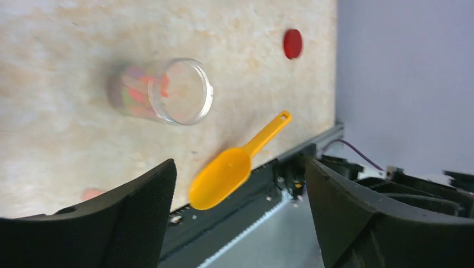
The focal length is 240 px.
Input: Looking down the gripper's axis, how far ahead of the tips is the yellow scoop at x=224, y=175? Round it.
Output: 12 cm
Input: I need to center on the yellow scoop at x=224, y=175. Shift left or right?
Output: left
